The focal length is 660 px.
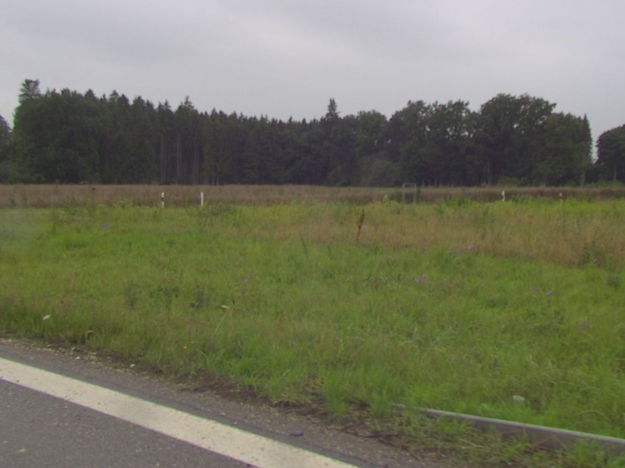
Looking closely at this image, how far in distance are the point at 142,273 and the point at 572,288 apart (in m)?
5.99

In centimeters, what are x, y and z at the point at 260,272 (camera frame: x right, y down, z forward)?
(-72, 52, 948)

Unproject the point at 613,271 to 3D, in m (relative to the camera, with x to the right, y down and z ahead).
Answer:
(3.83, 0.45, 8.48)

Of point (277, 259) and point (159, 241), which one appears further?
point (159, 241)

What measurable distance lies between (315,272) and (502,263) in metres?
2.87

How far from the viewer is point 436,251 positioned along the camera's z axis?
11.7 m

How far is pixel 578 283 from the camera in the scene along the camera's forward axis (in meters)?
8.62

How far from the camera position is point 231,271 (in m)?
10.3

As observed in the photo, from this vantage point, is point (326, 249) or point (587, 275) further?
point (326, 249)

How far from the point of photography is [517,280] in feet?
28.9

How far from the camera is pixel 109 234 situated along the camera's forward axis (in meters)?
15.8

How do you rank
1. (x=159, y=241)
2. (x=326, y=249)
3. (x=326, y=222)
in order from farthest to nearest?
(x=326, y=222), (x=159, y=241), (x=326, y=249)

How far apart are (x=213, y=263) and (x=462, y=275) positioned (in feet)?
13.9

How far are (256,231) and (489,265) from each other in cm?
572

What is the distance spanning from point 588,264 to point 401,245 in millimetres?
3372

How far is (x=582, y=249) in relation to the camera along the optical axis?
10.7m

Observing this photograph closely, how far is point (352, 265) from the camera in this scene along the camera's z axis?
10.1m

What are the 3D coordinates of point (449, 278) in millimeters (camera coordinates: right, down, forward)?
(1801, 564, 8768)

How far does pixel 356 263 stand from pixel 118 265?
12.5ft

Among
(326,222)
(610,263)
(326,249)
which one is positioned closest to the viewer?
(610,263)

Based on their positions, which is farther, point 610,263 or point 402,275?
point 610,263

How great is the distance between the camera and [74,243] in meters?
13.4

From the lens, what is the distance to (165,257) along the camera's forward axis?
38.9 ft
